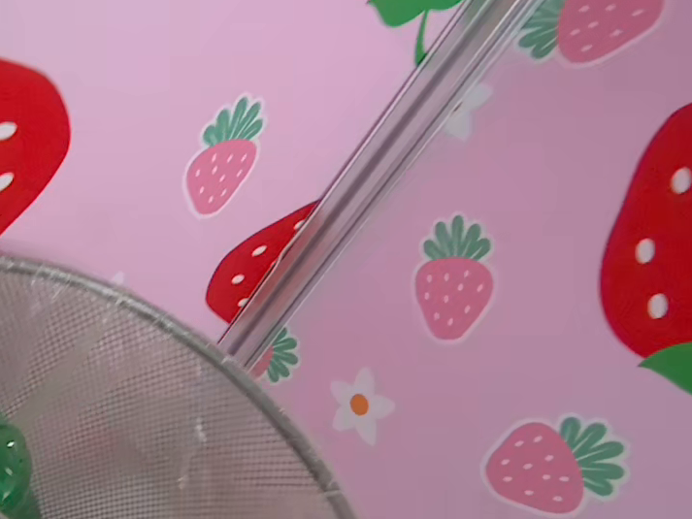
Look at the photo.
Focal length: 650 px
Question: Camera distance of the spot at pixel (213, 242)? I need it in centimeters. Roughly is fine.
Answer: 52

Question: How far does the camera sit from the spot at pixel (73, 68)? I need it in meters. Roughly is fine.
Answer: 0.32

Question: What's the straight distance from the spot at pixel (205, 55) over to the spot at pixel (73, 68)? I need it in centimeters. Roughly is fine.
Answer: 9

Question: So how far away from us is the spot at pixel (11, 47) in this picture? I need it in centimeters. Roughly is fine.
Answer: 29

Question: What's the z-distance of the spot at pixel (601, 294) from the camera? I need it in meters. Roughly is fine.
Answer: 0.53

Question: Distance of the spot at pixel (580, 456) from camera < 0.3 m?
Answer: no

